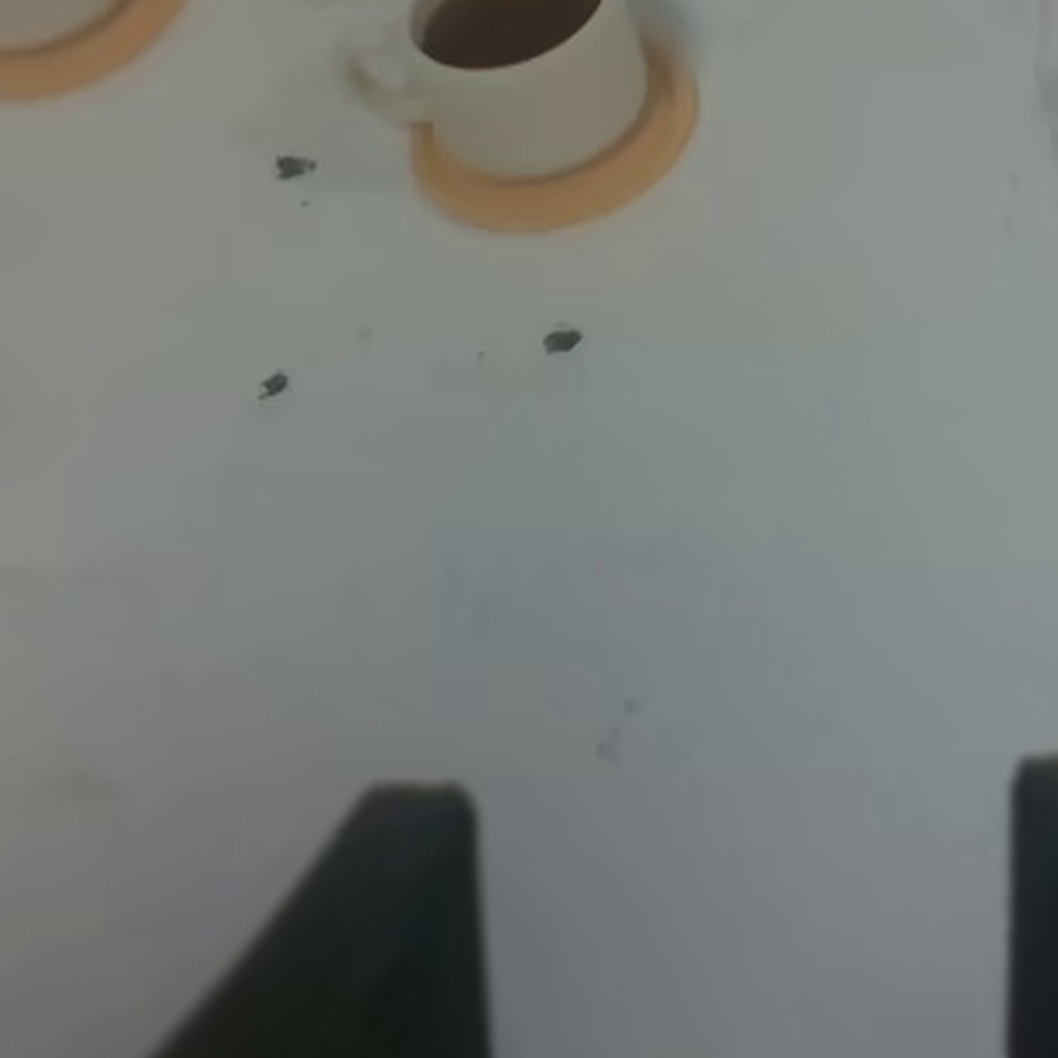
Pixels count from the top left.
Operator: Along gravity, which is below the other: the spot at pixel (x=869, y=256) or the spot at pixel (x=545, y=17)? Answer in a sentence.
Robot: The spot at pixel (x=869, y=256) is lower.
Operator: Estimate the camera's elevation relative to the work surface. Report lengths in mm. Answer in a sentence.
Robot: The camera is at 350 mm.
